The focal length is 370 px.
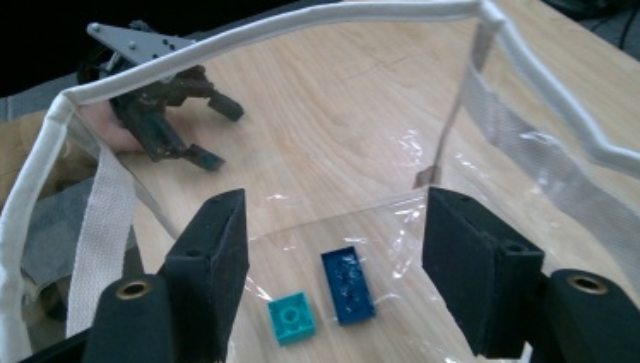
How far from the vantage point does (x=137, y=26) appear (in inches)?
13.16

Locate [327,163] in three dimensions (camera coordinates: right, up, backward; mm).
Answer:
(8, 19, -402)

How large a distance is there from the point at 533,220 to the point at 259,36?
298 millimetres

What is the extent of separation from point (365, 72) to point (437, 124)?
118mm

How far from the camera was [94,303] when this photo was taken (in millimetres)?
182

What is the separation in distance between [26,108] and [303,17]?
1684mm

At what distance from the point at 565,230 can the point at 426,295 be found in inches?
5.65

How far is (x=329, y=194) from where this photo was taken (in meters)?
0.38

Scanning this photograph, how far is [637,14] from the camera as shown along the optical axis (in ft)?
4.82

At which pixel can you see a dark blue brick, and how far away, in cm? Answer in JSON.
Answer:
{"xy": [348, 285], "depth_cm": 31.6}

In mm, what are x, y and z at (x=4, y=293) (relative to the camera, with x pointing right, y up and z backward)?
(-115, -41, -129)

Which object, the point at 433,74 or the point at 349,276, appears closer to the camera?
the point at 349,276

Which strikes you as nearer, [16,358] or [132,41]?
[16,358]

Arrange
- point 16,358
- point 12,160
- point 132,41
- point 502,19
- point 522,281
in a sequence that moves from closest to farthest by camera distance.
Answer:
point 522,281 < point 16,358 < point 502,19 < point 132,41 < point 12,160

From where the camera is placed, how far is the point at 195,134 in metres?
0.44

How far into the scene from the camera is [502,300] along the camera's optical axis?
0.07 m

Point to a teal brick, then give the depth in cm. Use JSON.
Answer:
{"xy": [291, 317], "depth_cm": 29.9}

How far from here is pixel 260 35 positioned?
0.20m

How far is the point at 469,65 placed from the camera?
21.3 cm
